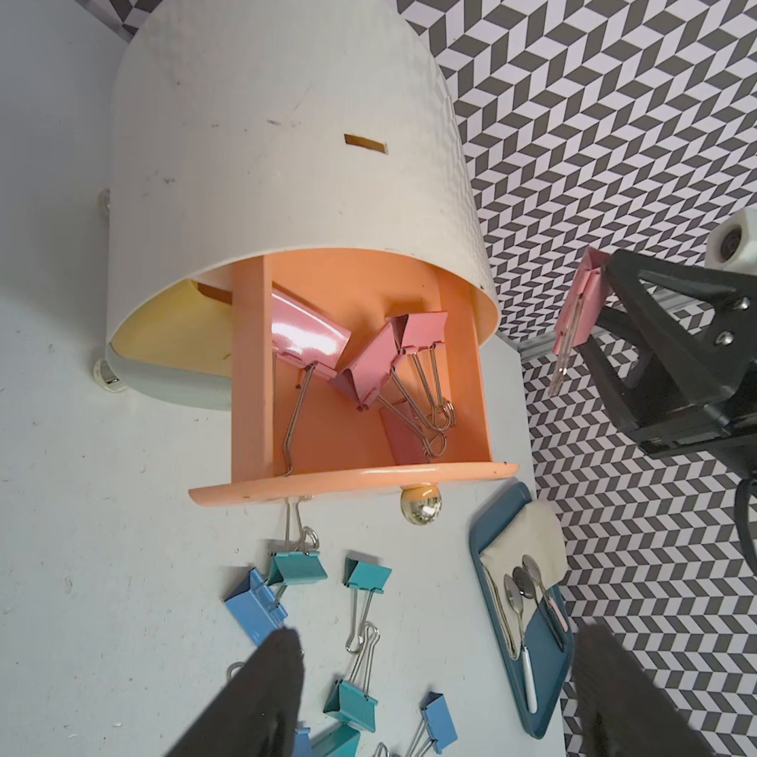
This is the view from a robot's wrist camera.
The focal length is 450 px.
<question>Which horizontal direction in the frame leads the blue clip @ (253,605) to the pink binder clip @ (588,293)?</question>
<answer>Right</answer>
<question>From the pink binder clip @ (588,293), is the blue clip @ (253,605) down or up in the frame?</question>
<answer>Down</answer>
